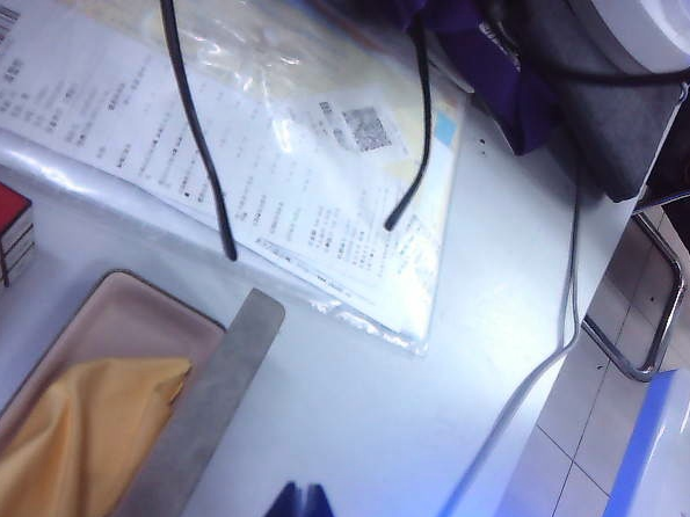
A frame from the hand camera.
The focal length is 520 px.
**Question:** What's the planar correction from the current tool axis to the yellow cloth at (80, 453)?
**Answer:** left: 10.7cm; down: 9.3cm

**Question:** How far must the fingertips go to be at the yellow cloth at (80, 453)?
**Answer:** 16.9cm

